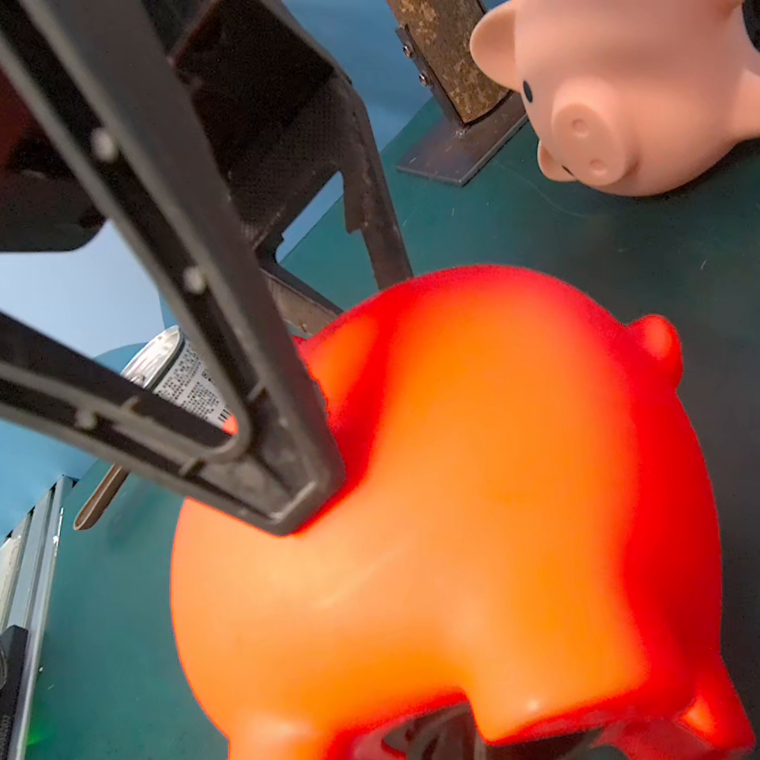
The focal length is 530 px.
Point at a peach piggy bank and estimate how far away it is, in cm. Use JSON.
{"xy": [500, 574], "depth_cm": 7.4}
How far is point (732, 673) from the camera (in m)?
0.125
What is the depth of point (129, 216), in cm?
6.9
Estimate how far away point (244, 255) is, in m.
0.075
